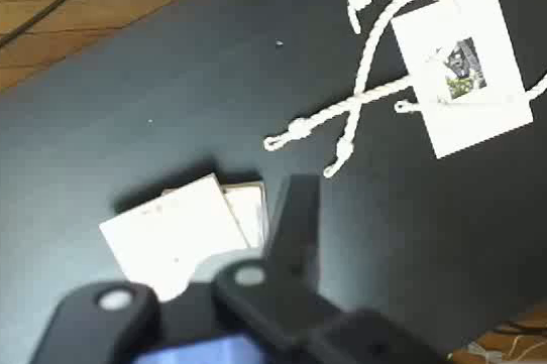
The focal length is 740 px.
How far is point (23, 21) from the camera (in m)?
1.216
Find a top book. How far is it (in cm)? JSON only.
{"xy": [176, 232], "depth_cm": 83.3}
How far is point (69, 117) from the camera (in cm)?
81.6
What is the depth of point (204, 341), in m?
0.111
